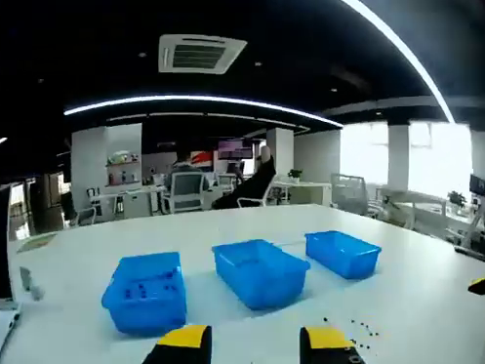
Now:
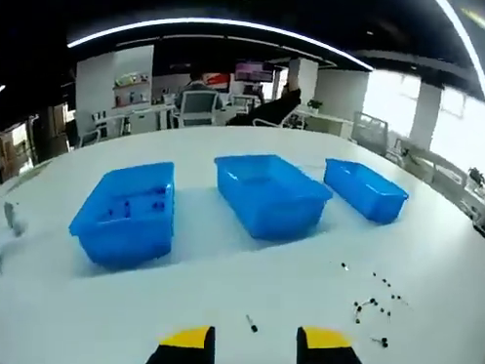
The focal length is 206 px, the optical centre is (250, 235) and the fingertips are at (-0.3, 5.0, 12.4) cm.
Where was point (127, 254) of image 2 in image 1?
[149, 325]
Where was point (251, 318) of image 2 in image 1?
out of view
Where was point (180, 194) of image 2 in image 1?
[185, 278]
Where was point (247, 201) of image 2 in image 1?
[242, 281]
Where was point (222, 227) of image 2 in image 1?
[223, 301]
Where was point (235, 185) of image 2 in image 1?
[231, 269]
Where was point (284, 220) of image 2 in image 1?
[274, 292]
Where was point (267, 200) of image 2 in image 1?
[259, 279]
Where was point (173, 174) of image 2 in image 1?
[179, 262]
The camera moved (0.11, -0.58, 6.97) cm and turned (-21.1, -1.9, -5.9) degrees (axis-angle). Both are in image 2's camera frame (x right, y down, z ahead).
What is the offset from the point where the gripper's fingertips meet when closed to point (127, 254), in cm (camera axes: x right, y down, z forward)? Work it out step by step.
In image 1: (149, 325)
Lens distortion: large, but it has little effect on this depth
With the camera's turn undone = (149, 325) rotated by (21.1, 1.9, 5.9) degrees = (160, 234)
Parallax in x = 160 − 127 = 33 px
Pixels from centre = 160 − 250 = -90 px
Depth = (focal length × move right − pixels from centre × move ahead) / parallax = (206 × 0.11 − (-90) × 6.97) / 33 = (22.66 − (-627.3)) / 33 = 649.96 / 33 = 19.7 cm
Right of the camera ≈ -13.5 cm
Down from the camera ≈ 2.1 cm
From the fingertips = (right, down, depth) − fingertips = (-13.5, 2.1, 19.7) − (-0.3, 5.0, 12.4) = (-13.2, -2.9, 7.3) cm
Is that point where the fingertips would close? no
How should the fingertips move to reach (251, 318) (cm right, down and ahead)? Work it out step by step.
In image 1: out of view, so can't triangulate
Depth ≈ 16.9 cm
Right of the camera ≈ 0.1 cm
Down from the camera ≈ 7.2 cm
From the fingertips = (right, down, depth) − fingertips = (0.1, 7.2, 16.9) − (-0.3, 5.0, 12.4) = (0.4, 2.2, 4.5) cm
Is that point where the fingertips would close? no
